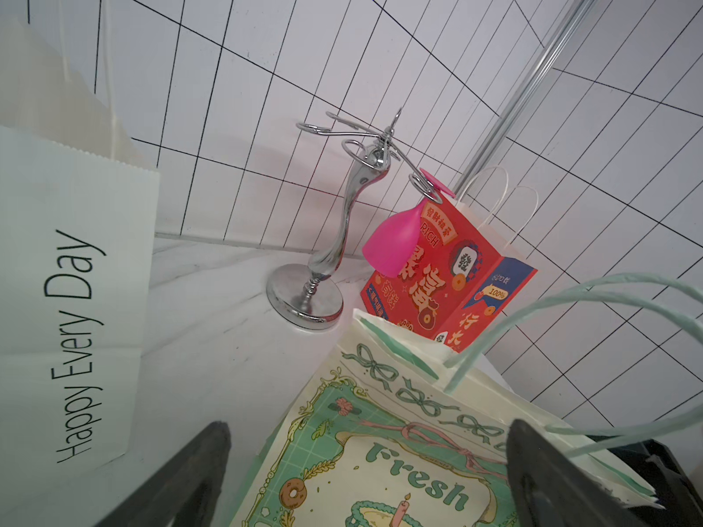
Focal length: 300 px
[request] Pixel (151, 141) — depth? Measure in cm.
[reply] 44.5cm
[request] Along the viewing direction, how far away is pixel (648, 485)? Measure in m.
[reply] 0.200m
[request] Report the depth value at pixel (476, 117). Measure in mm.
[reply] 725mm
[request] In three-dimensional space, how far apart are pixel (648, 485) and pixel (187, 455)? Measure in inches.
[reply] 11.5in
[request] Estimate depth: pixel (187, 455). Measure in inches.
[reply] 3.0in
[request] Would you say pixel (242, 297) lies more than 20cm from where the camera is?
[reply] yep
